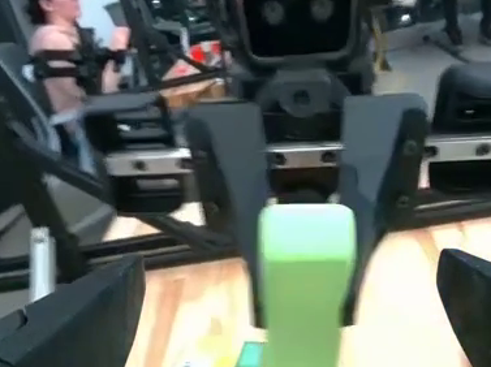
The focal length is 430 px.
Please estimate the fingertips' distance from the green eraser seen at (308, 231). approximately 1.6 cm
